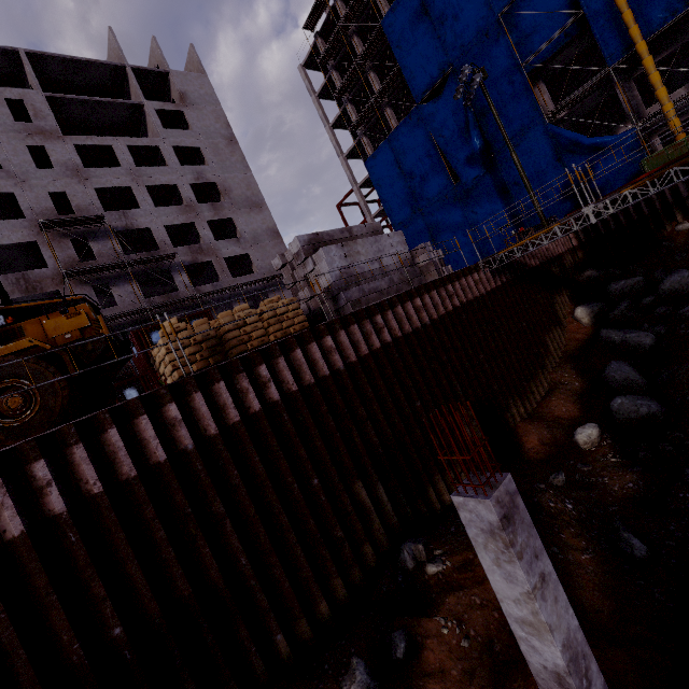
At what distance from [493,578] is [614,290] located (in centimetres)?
1808

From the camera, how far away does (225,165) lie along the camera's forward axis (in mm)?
36531

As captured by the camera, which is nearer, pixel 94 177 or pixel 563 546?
pixel 563 546

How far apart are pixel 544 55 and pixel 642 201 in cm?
1410

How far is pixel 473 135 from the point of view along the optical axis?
28.1 m

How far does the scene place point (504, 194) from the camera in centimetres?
2841

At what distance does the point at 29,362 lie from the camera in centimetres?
709

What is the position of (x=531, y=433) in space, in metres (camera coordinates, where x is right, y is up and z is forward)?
(6.61, -3.14, 12.19)

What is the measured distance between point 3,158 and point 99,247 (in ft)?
28.0

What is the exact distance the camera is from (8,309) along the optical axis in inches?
315

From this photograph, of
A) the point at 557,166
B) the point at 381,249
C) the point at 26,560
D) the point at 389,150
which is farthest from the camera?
the point at 389,150

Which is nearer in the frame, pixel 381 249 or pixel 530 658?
pixel 530 658

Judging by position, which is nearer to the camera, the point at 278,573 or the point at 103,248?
the point at 278,573

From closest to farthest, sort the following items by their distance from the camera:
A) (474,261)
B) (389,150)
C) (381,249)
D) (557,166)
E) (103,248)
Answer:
(381,249) → (557,166) → (103,248) → (474,261) → (389,150)

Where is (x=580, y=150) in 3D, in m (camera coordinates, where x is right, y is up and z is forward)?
(16.41, 13.49, 23.92)

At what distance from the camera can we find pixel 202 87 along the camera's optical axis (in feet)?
123

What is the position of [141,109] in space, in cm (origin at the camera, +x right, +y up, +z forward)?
(-1983, 2298, 3366)

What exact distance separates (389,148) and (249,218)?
16002 mm

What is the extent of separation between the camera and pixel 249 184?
123 feet

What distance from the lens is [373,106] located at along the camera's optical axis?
35344 millimetres

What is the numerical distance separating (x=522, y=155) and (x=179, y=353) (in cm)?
2957

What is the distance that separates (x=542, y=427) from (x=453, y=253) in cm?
2438

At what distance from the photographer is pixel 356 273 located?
1112 centimetres
